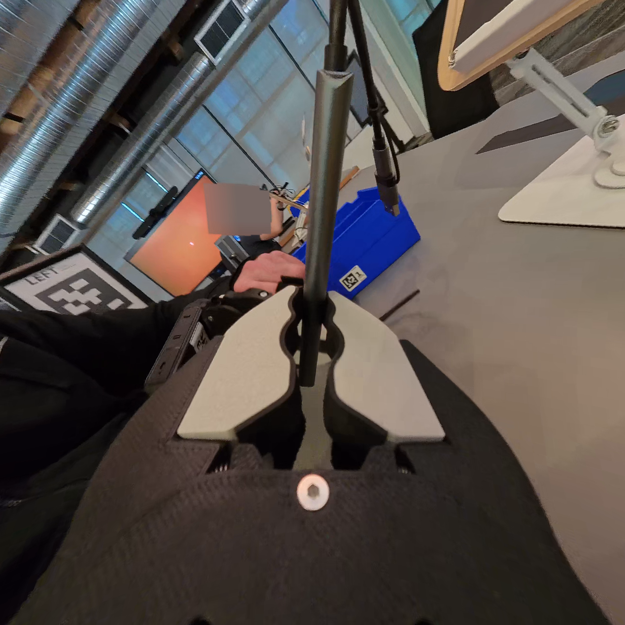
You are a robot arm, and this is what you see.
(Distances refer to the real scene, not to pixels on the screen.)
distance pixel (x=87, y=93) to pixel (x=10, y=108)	1.05 m
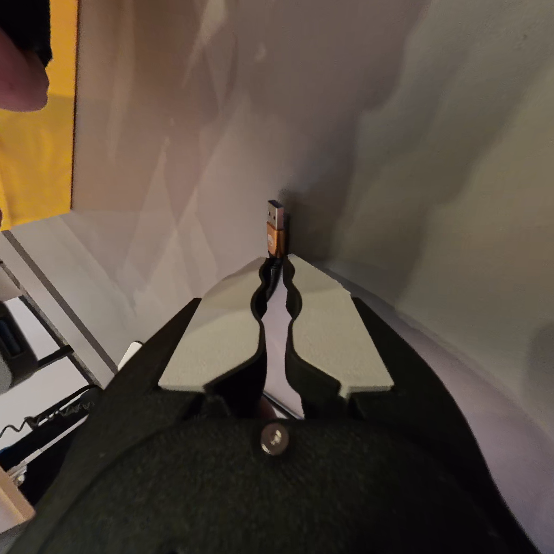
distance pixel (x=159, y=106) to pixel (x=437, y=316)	0.20 m
